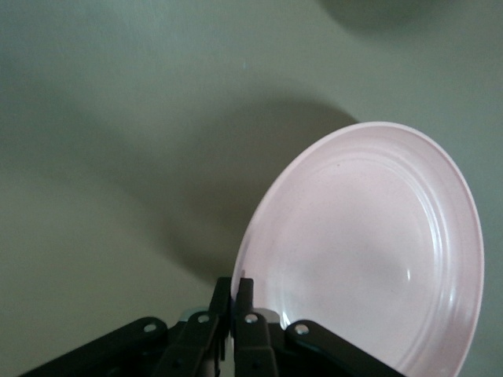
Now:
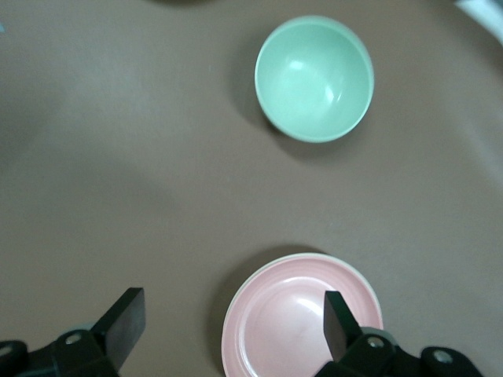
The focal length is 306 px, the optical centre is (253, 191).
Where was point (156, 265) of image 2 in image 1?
[143, 198]
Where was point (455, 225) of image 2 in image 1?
out of view
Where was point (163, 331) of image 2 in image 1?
[160, 282]
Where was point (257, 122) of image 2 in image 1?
out of view
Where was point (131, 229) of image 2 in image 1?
[103, 147]
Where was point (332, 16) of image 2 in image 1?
out of view
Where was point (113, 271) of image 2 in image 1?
[85, 206]
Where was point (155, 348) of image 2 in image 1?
[152, 301]
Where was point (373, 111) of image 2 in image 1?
out of view
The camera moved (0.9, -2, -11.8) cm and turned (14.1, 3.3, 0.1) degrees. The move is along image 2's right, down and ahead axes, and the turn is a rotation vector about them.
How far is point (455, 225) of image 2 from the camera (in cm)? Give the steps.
In image 1: out of view, so can't triangulate
Depth by eye ≈ 41.0 cm
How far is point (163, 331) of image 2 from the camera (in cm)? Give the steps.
In image 1: (160, 282)
Lens distortion: small
Without the rotation = (160, 282) rotated by (-14.1, -3.3, -0.1) degrees = (128, 376)
Shift in y = 376 − 331 = 45 px
Pixels from centre = 376 − 191 = 185 px
Depth = (focal length × move down − pixels from centre × move ahead) ÷ shift = (306 × (-2) − 185 × (-11.8)) ÷ 45 = (-612 − (-2183)) ÷ 45 = 1571 ÷ 45 = 34.9 cm
